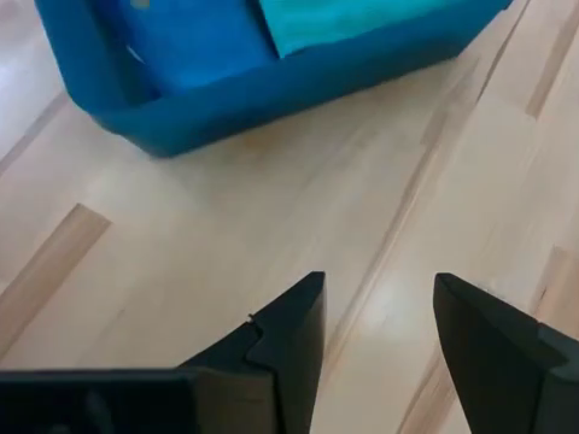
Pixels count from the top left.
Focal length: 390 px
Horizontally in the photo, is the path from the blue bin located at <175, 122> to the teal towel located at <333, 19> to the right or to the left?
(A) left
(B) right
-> (B) right
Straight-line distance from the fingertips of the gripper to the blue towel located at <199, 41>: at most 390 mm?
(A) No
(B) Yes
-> (B) Yes
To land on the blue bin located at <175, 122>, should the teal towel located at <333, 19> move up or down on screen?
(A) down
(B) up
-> (A) down
